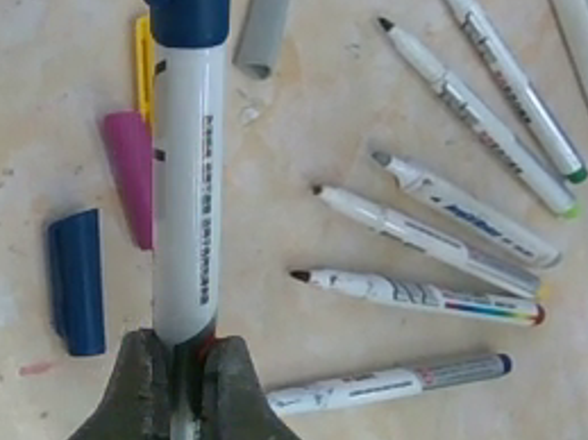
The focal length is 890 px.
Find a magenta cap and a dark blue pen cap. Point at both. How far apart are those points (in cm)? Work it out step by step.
Magenta cap: at (123, 130), depth ≈ 26.0 cm
Dark blue pen cap: at (73, 239), depth ≈ 24.9 cm
Gap across the image ≈ 3.5 cm
Depth gap = 26.0 − 24.9 = 1.1 cm
Distance = √(gap across the image² + depth gap²) = √(3.5² + 1.1²) = 3.7 cm
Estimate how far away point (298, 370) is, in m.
0.30
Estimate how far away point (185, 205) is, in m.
0.13
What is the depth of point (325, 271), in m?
0.30
